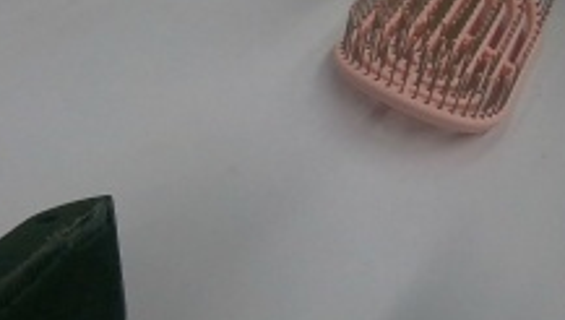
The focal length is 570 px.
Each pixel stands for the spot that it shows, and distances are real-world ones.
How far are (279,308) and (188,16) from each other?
0.449ft

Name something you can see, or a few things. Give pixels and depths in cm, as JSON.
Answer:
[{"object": "hairbrush", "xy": [451, 29], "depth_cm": 21.7}]

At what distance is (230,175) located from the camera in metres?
0.196

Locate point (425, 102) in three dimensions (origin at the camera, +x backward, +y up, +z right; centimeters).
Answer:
(-20.1, 2.1, 5.2)

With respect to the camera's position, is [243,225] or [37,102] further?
[37,102]

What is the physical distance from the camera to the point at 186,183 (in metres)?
0.193

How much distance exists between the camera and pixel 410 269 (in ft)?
0.577

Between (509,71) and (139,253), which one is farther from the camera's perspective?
(509,71)

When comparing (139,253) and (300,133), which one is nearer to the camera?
(139,253)

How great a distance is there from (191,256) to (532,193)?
0.399ft

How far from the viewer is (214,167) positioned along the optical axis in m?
0.198

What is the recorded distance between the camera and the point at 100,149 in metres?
0.201

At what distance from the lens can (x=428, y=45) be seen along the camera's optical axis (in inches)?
8.08

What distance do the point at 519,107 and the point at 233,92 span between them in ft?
0.380

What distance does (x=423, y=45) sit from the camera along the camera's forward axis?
0.689 ft

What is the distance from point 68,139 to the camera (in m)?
0.203

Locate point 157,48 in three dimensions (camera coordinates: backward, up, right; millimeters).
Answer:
(-233, 44, -49)

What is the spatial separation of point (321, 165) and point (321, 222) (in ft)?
0.079
